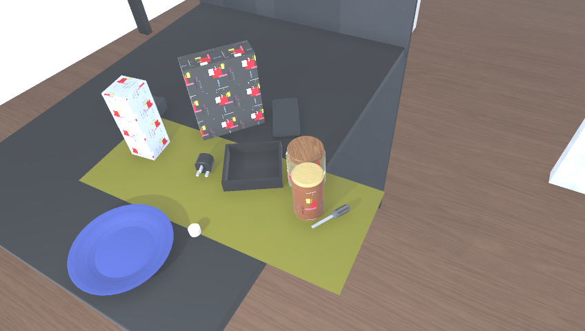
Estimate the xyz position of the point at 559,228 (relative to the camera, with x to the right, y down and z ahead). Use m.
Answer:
(1.207, 0.286, 1.797)

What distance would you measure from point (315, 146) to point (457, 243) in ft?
3.993

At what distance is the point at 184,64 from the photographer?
0.902 meters

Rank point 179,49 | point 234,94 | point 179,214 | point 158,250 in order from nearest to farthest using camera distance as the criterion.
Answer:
point 158,250 < point 179,214 < point 234,94 < point 179,49

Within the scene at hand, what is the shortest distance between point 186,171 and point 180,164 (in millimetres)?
31

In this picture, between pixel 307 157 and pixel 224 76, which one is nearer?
pixel 307 157

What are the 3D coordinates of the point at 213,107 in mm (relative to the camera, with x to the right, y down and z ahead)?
(-195, -144, 981)

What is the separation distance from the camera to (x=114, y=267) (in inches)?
31.50

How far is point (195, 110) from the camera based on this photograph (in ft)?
3.177

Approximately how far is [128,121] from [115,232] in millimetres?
256

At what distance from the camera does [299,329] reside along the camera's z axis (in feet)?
5.117

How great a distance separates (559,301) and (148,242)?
5.242ft

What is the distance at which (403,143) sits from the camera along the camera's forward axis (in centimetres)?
221.8

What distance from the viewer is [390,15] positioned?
48.75 inches

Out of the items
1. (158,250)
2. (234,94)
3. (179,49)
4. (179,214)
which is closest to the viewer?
(158,250)

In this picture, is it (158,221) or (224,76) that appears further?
(224,76)

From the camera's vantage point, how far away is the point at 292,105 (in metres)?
1.109

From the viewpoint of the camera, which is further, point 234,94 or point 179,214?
point 234,94

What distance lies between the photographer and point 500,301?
1.591m

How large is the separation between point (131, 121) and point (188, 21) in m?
0.728

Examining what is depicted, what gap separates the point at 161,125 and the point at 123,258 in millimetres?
344

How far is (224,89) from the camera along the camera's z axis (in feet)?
3.144

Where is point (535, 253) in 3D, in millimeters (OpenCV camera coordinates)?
(1054, 381, 1721)
